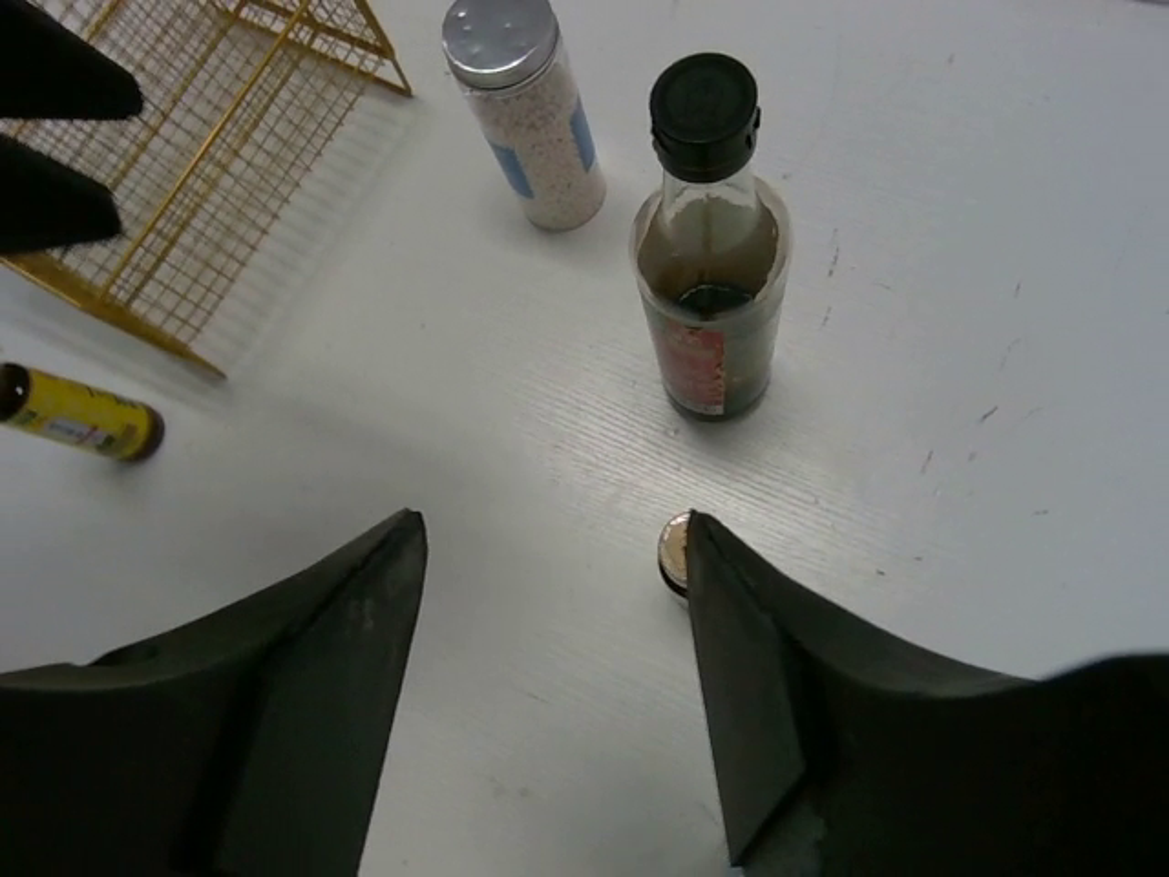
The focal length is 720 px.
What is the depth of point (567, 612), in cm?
42.5
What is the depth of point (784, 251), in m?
0.279
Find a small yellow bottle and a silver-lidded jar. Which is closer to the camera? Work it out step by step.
Small yellow bottle: pixel (59, 410), depth ≈ 43.3 cm
Silver-lidded jar: pixel (501, 44), depth ≈ 34.6 cm
Comparison: 34.6 < 43.3
Closer to the camera: silver-lidded jar
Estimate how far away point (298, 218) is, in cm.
52.9
